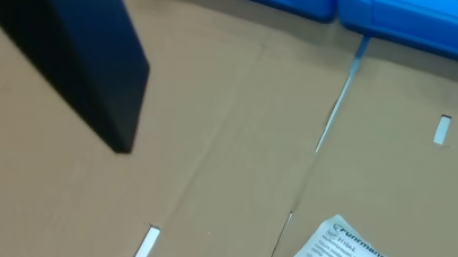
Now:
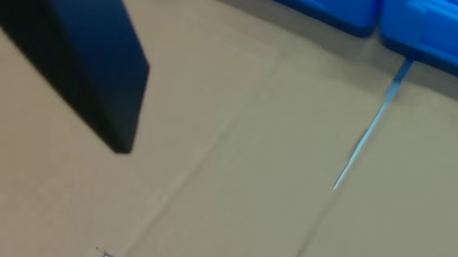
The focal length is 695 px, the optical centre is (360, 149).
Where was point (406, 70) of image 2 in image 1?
[365, 46]
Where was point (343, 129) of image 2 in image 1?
[318, 103]
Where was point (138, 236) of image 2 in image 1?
[172, 208]
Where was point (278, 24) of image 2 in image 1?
[256, 21]
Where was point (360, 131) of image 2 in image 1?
[331, 103]
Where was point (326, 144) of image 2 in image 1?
[305, 118]
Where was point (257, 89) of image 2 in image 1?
[246, 80]
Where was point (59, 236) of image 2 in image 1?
[115, 215]
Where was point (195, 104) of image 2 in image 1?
[199, 99]
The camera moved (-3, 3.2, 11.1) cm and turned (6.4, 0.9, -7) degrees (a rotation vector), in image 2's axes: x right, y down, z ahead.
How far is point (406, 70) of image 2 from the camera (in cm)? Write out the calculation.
Same point in image 1: (365, 46)
Lens distortion: small
Without the rotation = (365, 46) rotated by (-6.4, -0.9, 7) degrees = (362, 125)
Disparity in y = 125 - 70 = 55 px
Pixels from centre = 125 - 149 = -24 px
Depth = (focal length · move down - pixels from centre · move ahead) / disparity = (695 · 3.2 - (-24) · 11.1) / 55 = (2224 - (-266.4)) / 55 = 2490.4 / 55 = 45.3 cm
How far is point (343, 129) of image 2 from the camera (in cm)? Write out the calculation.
Same point in image 1: (318, 103)
Lens distortion: small
Without the rotation = (318, 103) rotated by (-6.4, -0.9, 7) degrees = (308, 175)
Disparity in y = 175 - 129 = 46 px
Pixels from centre = 175 - 149 = 26 px
Depth = (focal length · move down - pixels from centre · move ahead) / disparity = (695 · 3.2 - 26 · 11.1) / 46 = (2224 - 288.6) / 46 = 1935.4 / 46 = 42.1 cm
